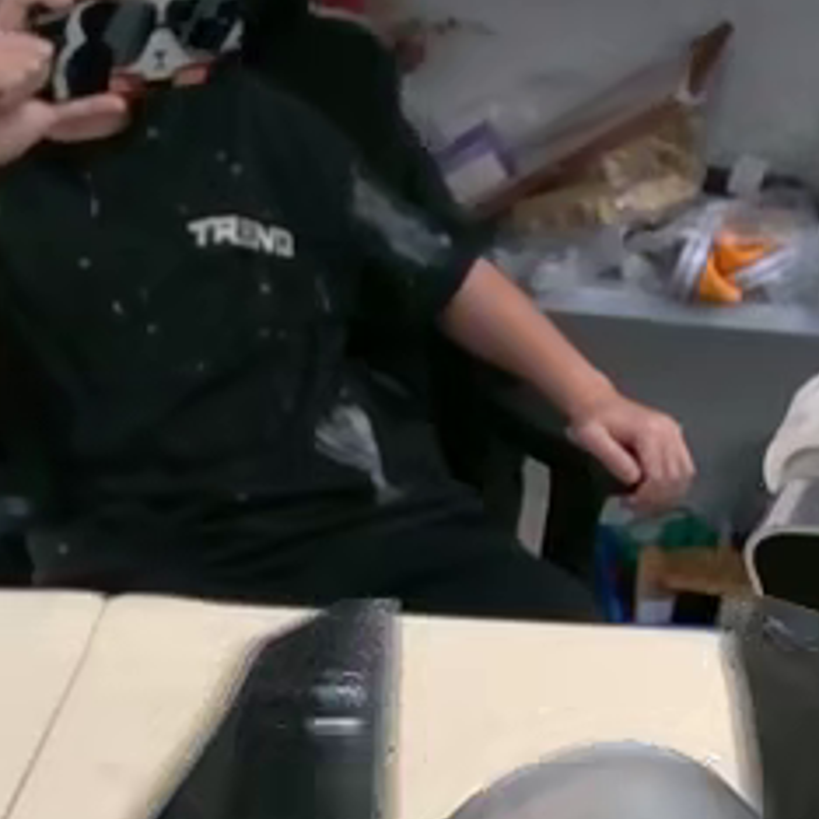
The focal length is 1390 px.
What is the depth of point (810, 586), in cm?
15.8
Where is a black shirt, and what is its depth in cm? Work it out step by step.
Pixel: (183, 274)
Opposite edges: (206, 84), (248, 558)
Apparent size = sqrt((248 - 206)**2 + (558 - 84)**2) = 476 px
Actual size ~ 35.8 cm
Distance from the camera = focal length * actual size / apparent size = 1390 * 35.8 / 476 = 104.5 cm
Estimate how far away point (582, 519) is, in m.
1.114
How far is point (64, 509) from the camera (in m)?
0.995
